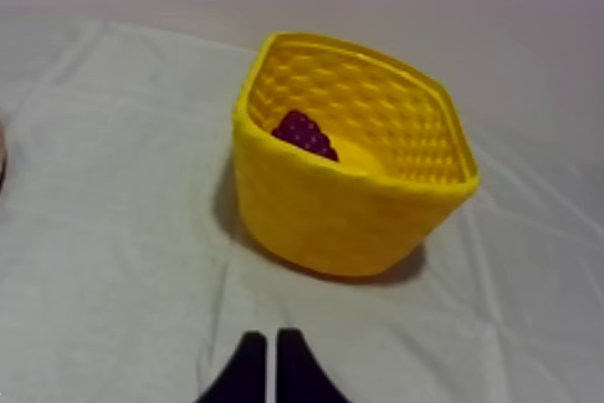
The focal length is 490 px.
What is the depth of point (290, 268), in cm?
36.0
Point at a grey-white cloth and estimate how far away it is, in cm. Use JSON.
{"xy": [83, 311], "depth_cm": 28.5}
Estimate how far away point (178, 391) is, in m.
0.27
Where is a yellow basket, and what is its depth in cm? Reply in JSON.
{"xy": [344, 218], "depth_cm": 30.6}
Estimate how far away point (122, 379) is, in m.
0.26
